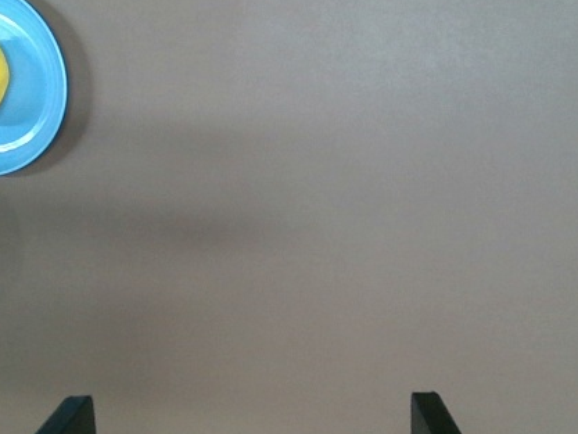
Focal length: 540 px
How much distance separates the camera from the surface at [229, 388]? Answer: roughly 64.1 cm
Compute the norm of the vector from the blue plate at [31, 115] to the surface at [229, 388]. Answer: roughly 37.8 cm
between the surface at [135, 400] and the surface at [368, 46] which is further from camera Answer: the surface at [135, 400]
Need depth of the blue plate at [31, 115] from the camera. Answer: roughly 55.8 cm
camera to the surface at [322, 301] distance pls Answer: roughly 61.0 cm
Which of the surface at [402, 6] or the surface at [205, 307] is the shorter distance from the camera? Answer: the surface at [402, 6]
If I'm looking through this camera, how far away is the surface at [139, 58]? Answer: roughly 54.9 cm
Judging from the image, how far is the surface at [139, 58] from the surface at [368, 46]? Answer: roughly 23.4 cm
